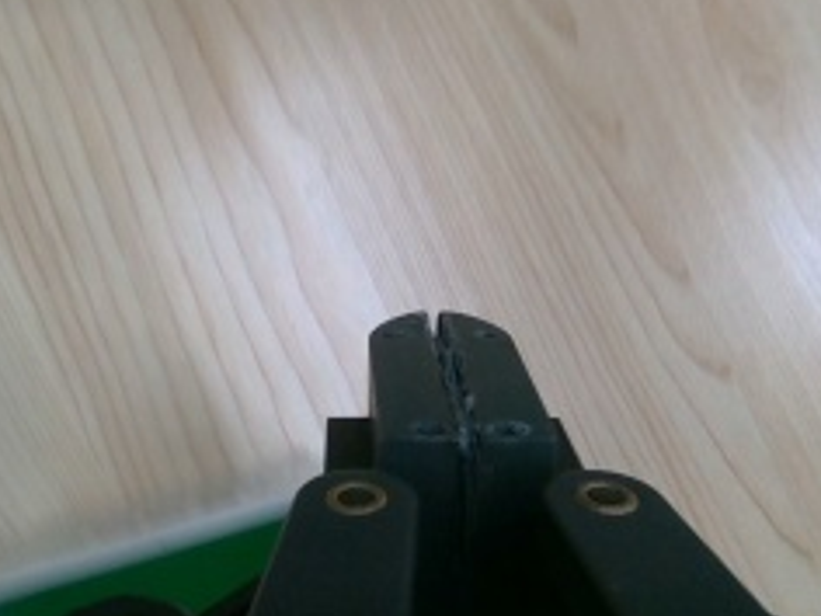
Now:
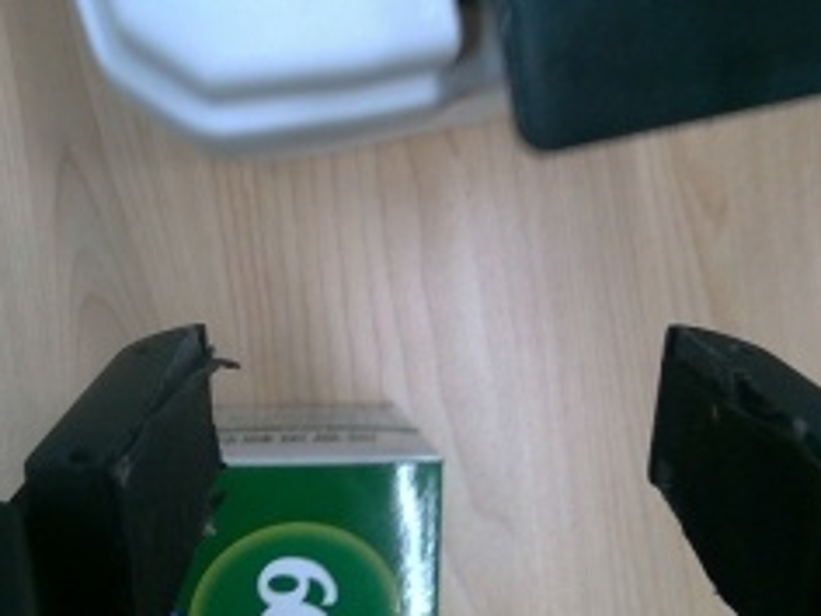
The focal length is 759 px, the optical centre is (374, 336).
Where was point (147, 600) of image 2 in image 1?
on the gripper
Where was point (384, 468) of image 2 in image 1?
hidden
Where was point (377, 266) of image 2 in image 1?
[240, 284]
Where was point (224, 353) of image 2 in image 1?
[67, 444]
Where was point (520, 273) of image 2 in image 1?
[416, 251]
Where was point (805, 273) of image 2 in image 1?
[728, 177]
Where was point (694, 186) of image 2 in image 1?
[580, 109]
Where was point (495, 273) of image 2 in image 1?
[387, 258]
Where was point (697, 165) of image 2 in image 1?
[577, 85]
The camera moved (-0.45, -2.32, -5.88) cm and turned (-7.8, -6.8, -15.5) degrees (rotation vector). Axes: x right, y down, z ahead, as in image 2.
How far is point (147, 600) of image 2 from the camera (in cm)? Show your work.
Same point in image 1: it moves with the camera, so can't triangulate
Depth ≈ 7.5 cm
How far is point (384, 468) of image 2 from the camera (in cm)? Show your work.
Same point in image 1: hidden, so can't triangulate
Depth ≈ 18.9 cm
